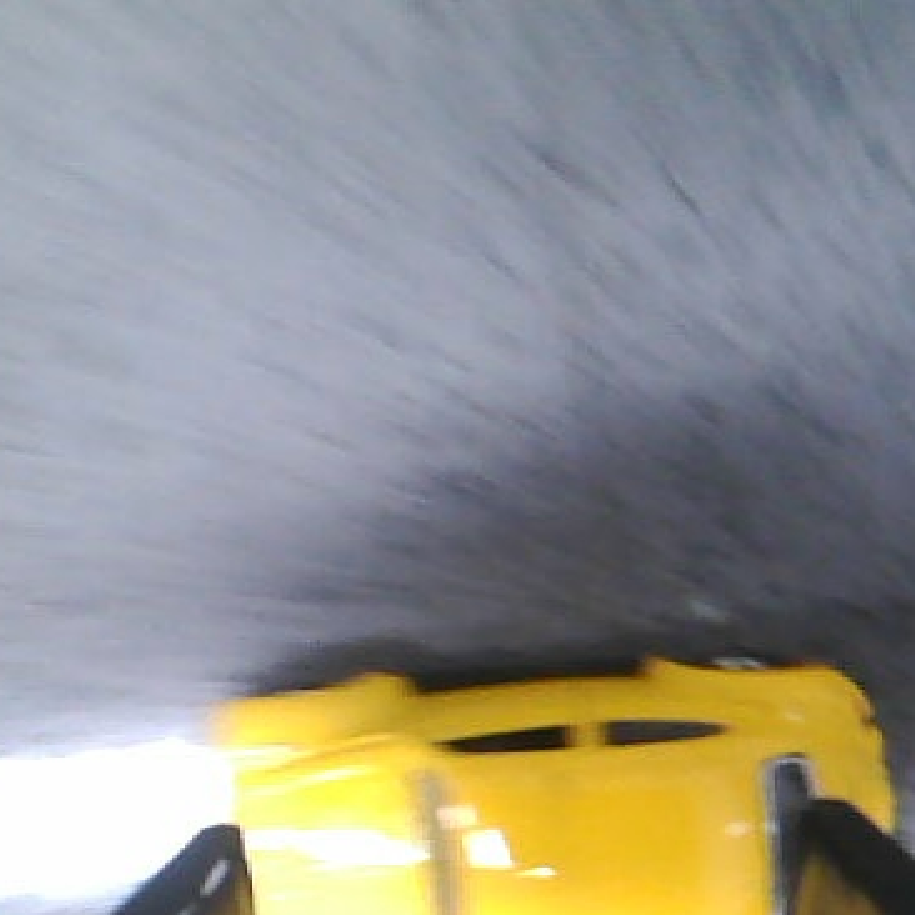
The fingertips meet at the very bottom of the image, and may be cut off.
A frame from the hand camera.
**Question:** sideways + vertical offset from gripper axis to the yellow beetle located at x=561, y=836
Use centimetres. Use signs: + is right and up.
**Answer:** 0.3, -2.2

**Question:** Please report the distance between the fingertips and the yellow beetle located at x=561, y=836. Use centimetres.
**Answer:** 5.1

